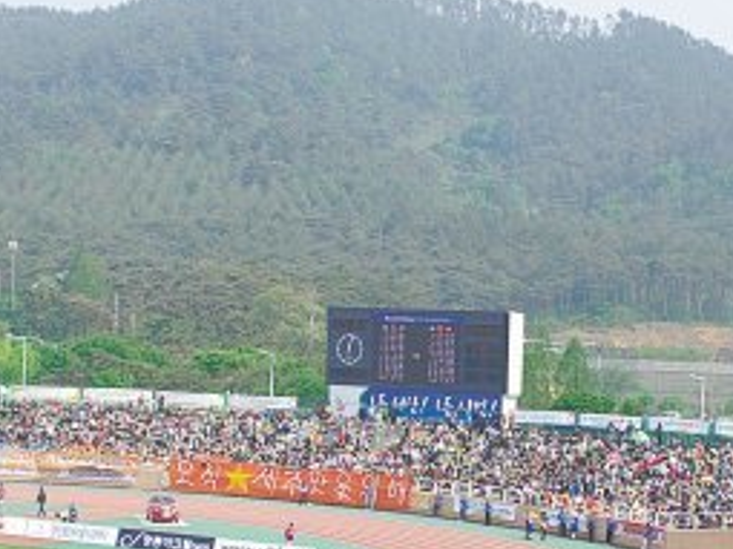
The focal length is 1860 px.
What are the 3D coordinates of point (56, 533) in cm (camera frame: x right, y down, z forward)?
(-974, 811, 5810)

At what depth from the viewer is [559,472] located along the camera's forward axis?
75.8 meters

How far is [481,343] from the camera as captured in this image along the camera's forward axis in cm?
7875

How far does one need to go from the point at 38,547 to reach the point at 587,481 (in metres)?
24.7

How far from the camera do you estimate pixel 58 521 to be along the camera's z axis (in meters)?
58.8

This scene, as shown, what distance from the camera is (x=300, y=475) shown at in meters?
77.7

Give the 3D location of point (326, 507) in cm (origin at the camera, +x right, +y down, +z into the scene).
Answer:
(-165, 954, 7574)

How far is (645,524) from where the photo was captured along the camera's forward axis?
63.8 m

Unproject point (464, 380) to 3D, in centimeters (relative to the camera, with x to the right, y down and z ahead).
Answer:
(416, 453, 7892)

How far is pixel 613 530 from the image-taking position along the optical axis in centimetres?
6502

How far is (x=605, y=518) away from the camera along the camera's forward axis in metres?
65.9

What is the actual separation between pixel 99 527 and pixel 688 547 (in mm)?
19907

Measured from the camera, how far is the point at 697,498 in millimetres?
68052

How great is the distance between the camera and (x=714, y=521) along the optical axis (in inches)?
2535
